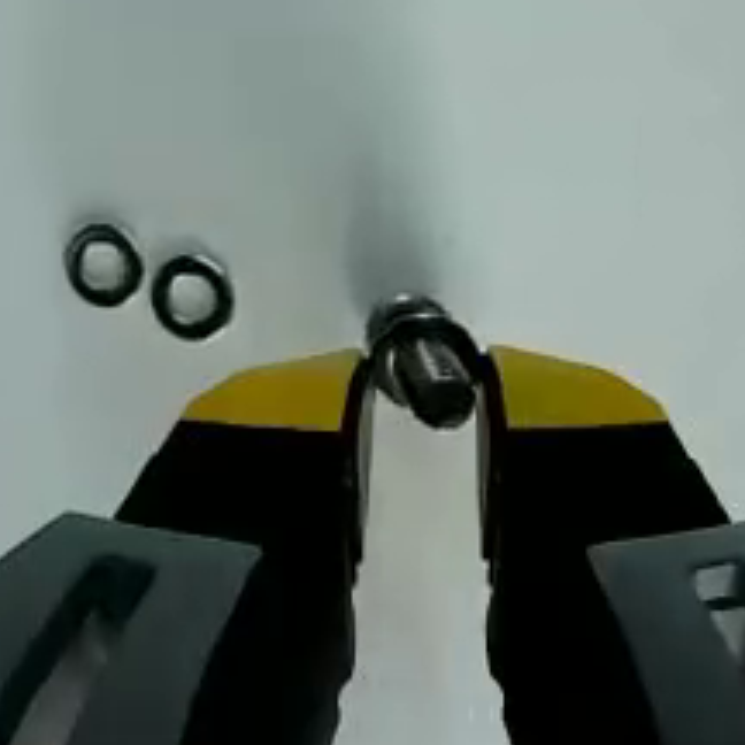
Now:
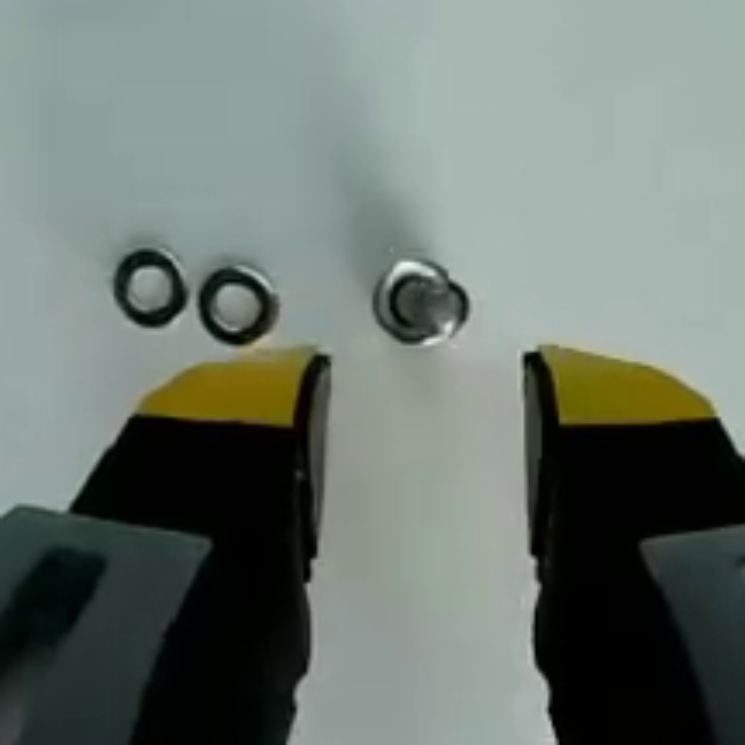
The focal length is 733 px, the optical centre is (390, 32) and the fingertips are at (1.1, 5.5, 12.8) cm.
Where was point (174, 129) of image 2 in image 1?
[149, 101]
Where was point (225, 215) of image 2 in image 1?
[193, 201]
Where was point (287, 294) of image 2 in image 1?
[249, 292]
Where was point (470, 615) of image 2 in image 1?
[413, 616]
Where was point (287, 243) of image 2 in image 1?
[255, 238]
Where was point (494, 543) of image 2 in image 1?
[441, 547]
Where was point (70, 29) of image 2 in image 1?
out of view
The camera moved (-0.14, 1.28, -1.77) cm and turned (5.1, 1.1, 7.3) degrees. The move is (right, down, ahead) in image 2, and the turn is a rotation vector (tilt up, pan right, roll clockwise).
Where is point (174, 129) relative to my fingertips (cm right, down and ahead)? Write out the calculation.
Match in image 1: (149, 101)
Lens distortion: small
With the camera's turn undone = (149, 101) rotated by (-5.1, -1.1, -7.3) degrees = (145, 200)
Shift in y = 200 - 129 = 71 px
Pixels from centre = 200 - 32 = 168 px
Depth = (focal length × move down - pixels from centre × move ahead) / shift = (733 × 1.28 - 168 × (-1.77)) / 71 = (938.24 - (-297.36)) / 71 = 1235.6 / 71 = 17.4 cm
Right of the camera ≈ -5.4 cm
Down from the camera ≈ 2.4 cm
Offset = (right, down, depth) - fingertips = (-5.4, 2.4, 17.4) - (1.1, 5.5, 12.8) = (-6.5, -3.1, 4.6) cm
Between the fingers? no
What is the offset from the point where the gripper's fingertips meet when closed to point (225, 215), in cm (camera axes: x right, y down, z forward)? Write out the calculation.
Match in image 1: (193, 201)
Lens distortion: small
With the camera's turn undone = (193, 201) rotated by (-5.1, -1.1, -7.3) degrees = (200, 298)
Shift in y = 298 - 215 = 83 px
Pixels from centre = 298 - 32 = 266 px
Depth = (focal length × move down - pixels from centre × move ahead) / shift = (733 × 1.28 - 266 × (-1.77)) / 83 = (938.24 - (-470.82)) / 83 = 1409.06 / 83 = 17.0 cm
Right of the camera ≈ -4.0 cm
Down from the camera ≈ 4.4 cm
Offset = (right, down, depth) - fingertips = (-4.0, 4.4, 17.0) - (1.1, 5.5, 12.8) = (-5.1, -1.1, 4.2) cm
Between the fingers? no
